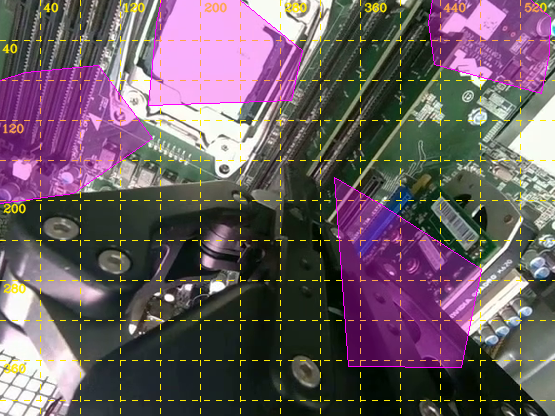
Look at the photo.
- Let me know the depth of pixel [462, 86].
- Looking through the camera, pixel [462, 86] is about 17.2 cm away.
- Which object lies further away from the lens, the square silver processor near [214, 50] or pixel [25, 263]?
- Between the square silver processor near [214, 50] and pixel [25, 263], the one lying at greater depth is the square silver processor near [214, 50].
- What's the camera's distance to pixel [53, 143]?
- The range from the camera to pixel [53, 143] is 18.2 cm.
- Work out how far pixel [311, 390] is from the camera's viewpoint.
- The camera is separated from pixel [311, 390] by 6.2 cm.
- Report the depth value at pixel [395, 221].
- From the viewpoint of this photo, pixel [395, 221] is 19.0 cm away.
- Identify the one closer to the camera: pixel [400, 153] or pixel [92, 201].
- Of pixel [400, 153] and pixel [92, 201], the one in front from the camera's view is pixel [92, 201].
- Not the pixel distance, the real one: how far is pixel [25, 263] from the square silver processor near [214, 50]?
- The actual distance between pixel [25, 263] and the square silver processor near [214, 50] is close to 12.1 cm.
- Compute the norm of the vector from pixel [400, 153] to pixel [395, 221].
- The distance from pixel [400, 153] to pixel [395, 221] is 3.4 cm.
